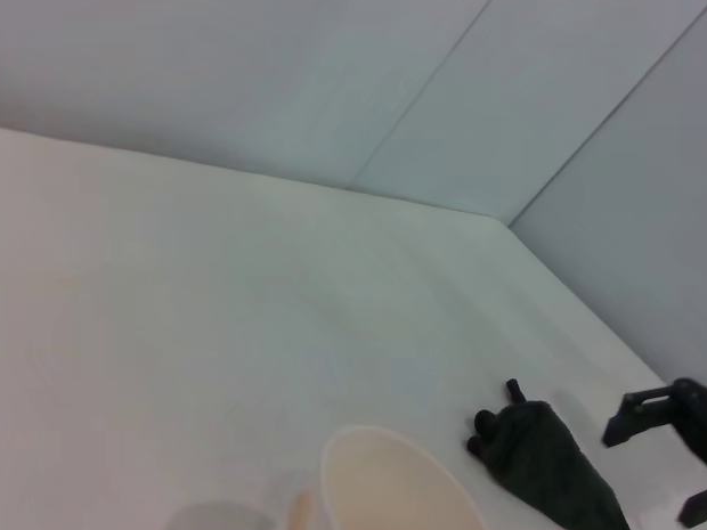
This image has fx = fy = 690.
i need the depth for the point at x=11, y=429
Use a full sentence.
The distance between the lens and the point at x=11, y=429 is 26cm.
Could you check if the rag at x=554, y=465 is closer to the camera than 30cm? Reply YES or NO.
NO.
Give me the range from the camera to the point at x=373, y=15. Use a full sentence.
Relative to the camera, the point at x=373, y=15 sits at a depth of 52cm.
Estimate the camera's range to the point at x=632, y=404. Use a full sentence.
Relative to the camera, the point at x=632, y=404 sits at a depth of 48cm.
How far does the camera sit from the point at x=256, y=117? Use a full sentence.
In this image, the depth of the point at x=256, y=117 is roughly 53cm.
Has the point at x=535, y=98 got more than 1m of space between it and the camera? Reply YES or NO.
NO.
